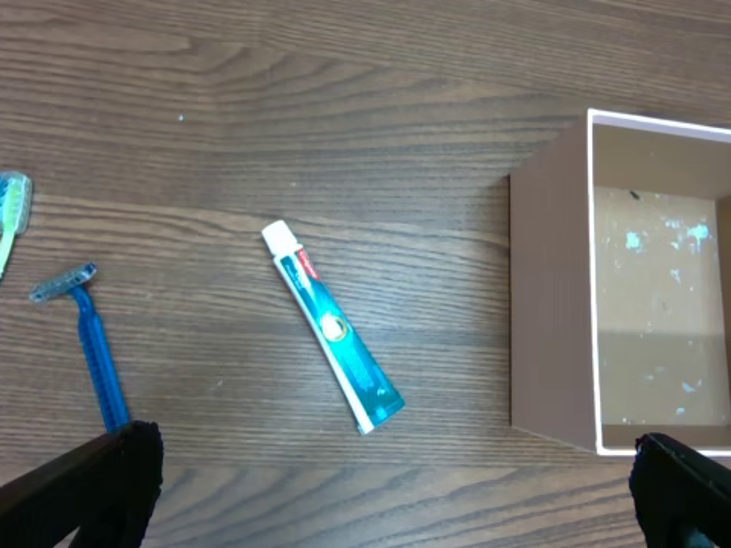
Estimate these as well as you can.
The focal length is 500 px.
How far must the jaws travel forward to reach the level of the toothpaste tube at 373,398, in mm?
178 mm
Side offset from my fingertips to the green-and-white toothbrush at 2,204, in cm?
22.8 cm to the left
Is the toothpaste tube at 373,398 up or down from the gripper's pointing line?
down
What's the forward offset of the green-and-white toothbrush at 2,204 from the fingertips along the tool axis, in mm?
202 mm
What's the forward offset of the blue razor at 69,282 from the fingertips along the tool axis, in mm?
180 mm
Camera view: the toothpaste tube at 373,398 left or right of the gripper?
left
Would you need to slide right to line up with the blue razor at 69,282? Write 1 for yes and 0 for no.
0
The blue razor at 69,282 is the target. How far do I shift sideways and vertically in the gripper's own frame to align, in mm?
186 mm to the left, 55 mm down
